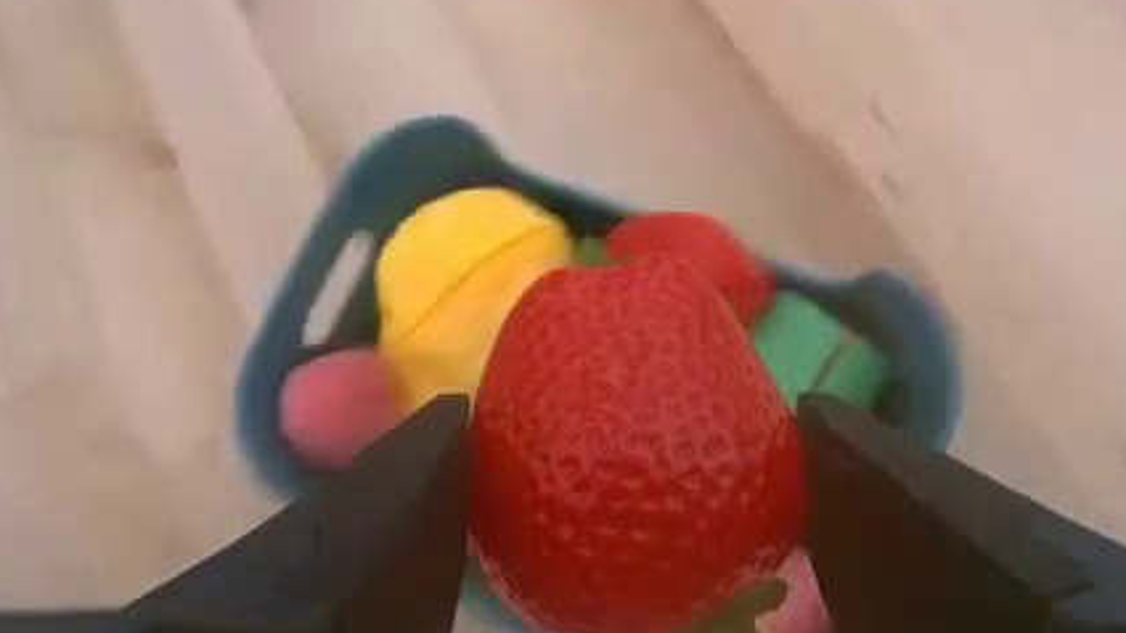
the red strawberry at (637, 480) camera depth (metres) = 0.091
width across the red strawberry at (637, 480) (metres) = 0.039
